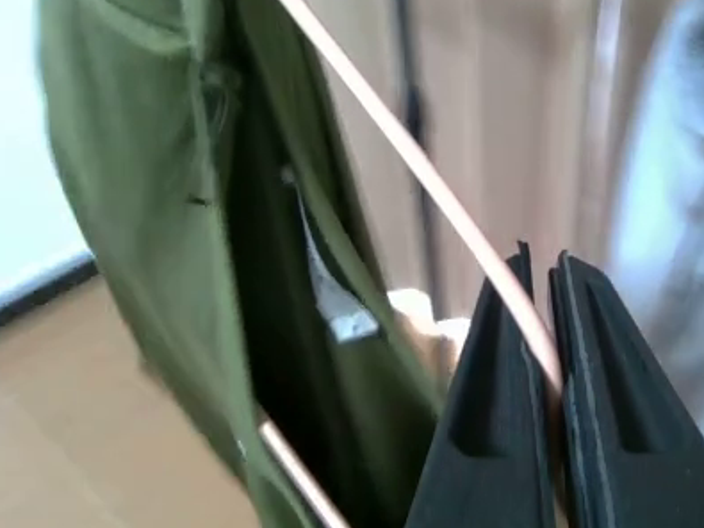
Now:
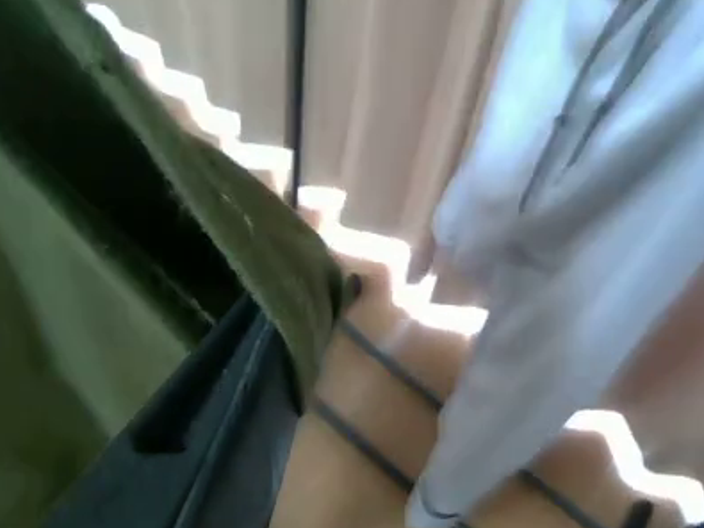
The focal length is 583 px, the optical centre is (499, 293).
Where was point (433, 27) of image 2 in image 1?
[531, 184]
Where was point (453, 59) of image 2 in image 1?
[554, 205]
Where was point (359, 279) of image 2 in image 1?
hidden
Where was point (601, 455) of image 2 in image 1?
out of view
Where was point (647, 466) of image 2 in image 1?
out of view
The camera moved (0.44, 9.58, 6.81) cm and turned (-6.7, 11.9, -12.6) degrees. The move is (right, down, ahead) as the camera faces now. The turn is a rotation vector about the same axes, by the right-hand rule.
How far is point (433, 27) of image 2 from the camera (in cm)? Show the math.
Same point in image 1: (531, 184)
Lens distortion: small
With the camera's turn undone = (531, 184) rotated by (6.7, -11.9, 12.6) degrees = (441, 107)
Parallax in y = 107 - 27 = 80 px
Pixels from centre = 107 - 293 = -186 px
Depth = (focal length * move down - pixels from centre * move ahead) / parallax = (583 * 9.58 - (-186) * 6.81) / 80 = (5585.14 - (-1266.66)) / 80 = 6851.8 / 80 = 85.6 cm
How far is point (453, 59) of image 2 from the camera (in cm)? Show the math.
Same point in image 1: (554, 205)
Lens distortion: small
With the camera's turn undone = (554, 205) rotated by (6.7, -11.9, 12.6) degrees = (459, 135)
Parallax in y = 135 - 59 = 76 px
Pixels from centre = 135 - 293 = -158 px
Depth = (focal length * move down - pixels from centre * move ahead) / parallax = (583 * 9.58 - (-158) * 6.81) / 76 = (5585.14 - (-1075.98)) / 76 = 6661.12 / 76 = 87.6 cm
